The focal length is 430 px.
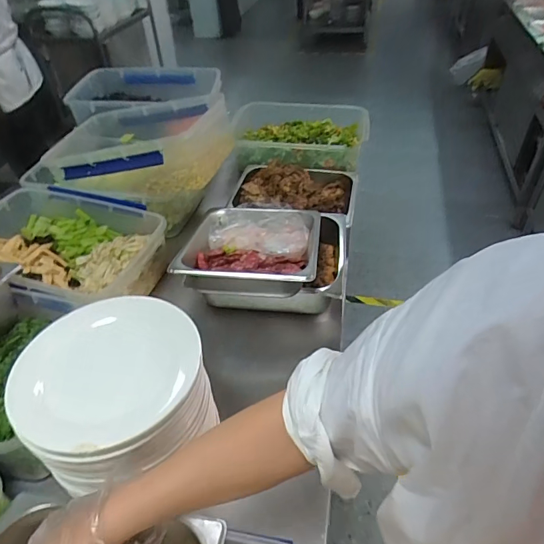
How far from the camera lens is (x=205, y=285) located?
0.840 metres

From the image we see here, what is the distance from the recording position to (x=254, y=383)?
0.977 metres

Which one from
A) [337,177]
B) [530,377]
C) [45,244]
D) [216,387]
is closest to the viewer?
[530,377]

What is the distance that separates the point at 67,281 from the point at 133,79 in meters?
0.684

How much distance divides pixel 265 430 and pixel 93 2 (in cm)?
224.6

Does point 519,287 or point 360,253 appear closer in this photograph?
point 519,287

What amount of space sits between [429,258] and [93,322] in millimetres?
1864

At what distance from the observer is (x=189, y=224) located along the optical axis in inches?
48.30

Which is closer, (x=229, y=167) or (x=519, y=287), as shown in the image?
(x=519, y=287)

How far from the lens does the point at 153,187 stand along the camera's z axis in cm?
107.4

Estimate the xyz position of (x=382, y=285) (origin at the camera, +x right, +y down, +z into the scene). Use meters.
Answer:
(0.557, 0.066, 2.190)

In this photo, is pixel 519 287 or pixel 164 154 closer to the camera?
pixel 519 287

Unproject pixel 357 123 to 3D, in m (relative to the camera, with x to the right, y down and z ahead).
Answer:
(0.251, -0.438, 1.283)

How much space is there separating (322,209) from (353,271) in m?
1.099

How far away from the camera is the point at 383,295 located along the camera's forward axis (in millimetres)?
2194

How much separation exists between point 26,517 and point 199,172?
0.741 meters

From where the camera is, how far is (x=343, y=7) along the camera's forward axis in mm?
1795

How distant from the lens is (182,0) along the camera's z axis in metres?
2.337

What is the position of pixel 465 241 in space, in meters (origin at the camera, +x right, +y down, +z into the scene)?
(1.030, -0.165, 2.317)

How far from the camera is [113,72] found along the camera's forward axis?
132.9cm

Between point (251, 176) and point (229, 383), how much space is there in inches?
22.75

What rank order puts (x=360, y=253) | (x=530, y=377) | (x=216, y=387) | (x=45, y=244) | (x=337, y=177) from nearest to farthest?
(x=530, y=377) < (x=216, y=387) < (x=45, y=244) < (x=337, y=177) < (x=360, y=253)

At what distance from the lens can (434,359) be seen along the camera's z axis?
246 millimetres
